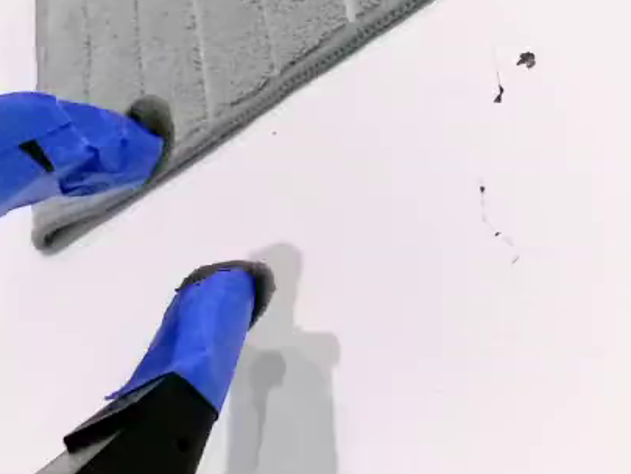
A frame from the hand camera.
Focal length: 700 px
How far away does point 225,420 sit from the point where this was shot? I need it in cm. Approximately 15.8 cm.
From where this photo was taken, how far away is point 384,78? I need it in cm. About 15.9 cm.
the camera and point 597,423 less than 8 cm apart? nope
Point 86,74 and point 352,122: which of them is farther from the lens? That's point 86,74.
